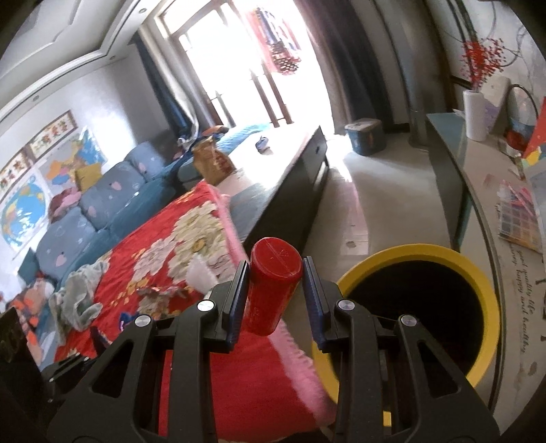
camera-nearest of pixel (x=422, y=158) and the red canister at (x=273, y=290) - The red canister at (x=273, y=290)
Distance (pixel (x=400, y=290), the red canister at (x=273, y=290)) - 0.31 m
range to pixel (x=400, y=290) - 0.31 m
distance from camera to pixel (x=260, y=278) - 0.11 m
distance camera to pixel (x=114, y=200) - 2.10 m
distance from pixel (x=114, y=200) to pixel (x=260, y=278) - 2.84 m
